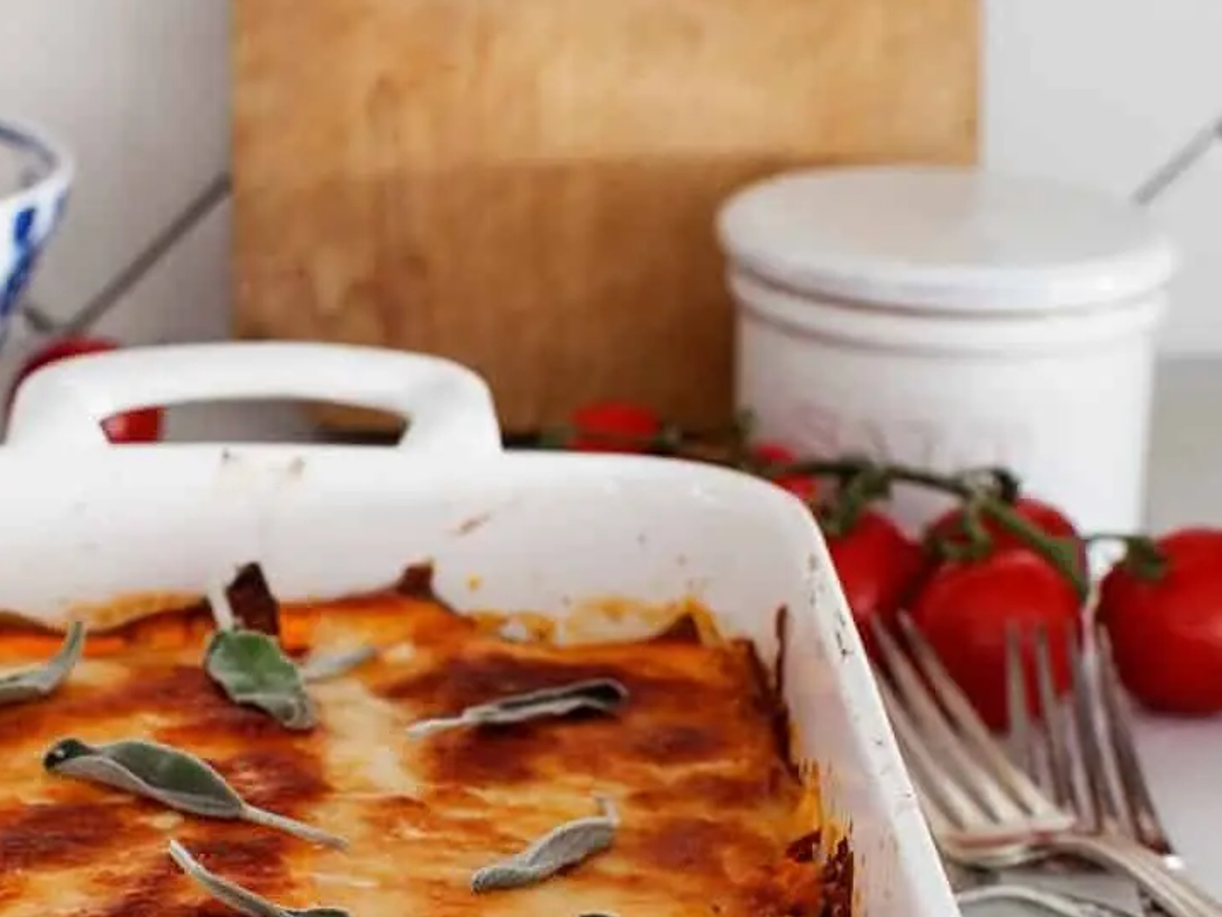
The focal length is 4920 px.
Where along the depth axis is the white ceramic canister at pixel (953, 325), counting from the camera?
About 109.3 centimeters.
Teleop here, how wide is the white ceramic canister at pixel (953, 325) so I can set the jaws?
About 9.8 centimeters.
